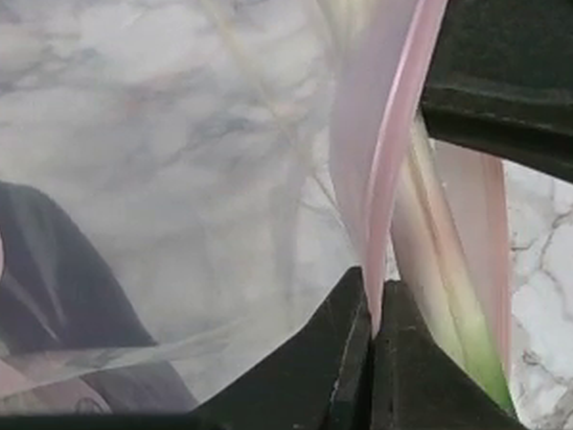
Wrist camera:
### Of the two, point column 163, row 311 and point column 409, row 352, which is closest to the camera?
That would be point column 409, row 352.

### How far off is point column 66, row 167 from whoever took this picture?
Close to 373 millimeters.

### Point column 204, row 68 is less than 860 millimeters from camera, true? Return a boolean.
true

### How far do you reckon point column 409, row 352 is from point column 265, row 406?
I get 25 millimeters.

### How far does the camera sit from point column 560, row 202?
The camera is 477 millimeters from point column 560, row 202.

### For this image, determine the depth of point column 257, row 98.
Point column 257, row 98 sits about 404 millimeters away.

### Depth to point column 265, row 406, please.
Close to 84 millimeters.

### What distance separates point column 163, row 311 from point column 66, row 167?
Roughly 82 millimeters.

